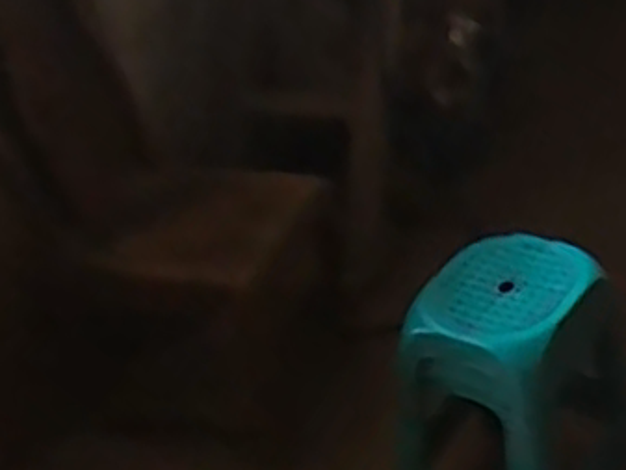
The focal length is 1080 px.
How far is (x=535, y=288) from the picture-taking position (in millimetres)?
1757

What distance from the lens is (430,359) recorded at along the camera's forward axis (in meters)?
1.778

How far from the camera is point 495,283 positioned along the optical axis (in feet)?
5.857

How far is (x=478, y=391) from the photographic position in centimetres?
175.7

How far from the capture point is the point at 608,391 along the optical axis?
1914mm
